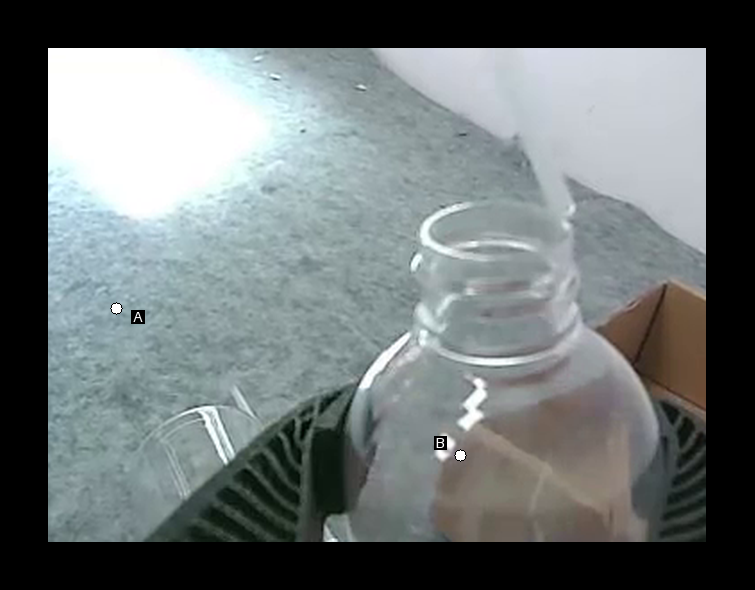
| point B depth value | 104 mm |
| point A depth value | 397 mm |
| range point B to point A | 321 mm |
